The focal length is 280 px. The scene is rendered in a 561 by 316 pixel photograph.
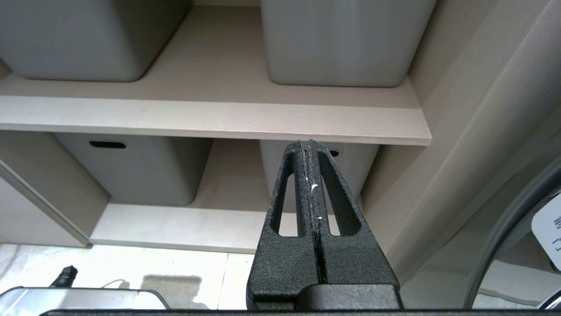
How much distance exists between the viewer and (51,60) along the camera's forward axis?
1.498 ft

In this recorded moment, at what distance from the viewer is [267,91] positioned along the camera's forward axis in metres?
0.477

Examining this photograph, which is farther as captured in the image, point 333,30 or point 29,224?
point 29,224

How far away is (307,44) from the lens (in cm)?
41.8

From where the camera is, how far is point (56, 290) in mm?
447

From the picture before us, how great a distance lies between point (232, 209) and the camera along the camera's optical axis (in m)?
0.804

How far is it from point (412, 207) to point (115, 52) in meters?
0.548

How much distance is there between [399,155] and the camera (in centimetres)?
52.5

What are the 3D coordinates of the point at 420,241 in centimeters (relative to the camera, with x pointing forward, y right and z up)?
(54.0, 26.3, -15.8)

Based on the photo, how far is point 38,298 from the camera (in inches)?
17.02

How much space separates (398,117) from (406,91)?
7.0cm

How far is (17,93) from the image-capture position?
47.1 centimetres

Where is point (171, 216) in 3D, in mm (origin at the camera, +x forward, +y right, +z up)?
(786, -312, -159)

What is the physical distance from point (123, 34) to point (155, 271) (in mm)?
568

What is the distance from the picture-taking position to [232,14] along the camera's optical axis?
681mm

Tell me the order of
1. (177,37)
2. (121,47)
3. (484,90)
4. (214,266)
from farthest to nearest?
1. (214,266)
2. (177,37)
3. (121,47)
4. (484,90)

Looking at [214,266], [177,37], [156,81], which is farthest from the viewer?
[214,266]

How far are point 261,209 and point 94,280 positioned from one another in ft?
1.506

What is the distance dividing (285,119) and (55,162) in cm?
54.1

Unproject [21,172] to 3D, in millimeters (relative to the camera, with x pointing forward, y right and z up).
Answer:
(536, -505, -24)

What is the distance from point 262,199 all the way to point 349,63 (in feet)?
1.632

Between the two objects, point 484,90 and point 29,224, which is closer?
point 484,90

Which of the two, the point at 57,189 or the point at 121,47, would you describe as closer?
the point at 121,47
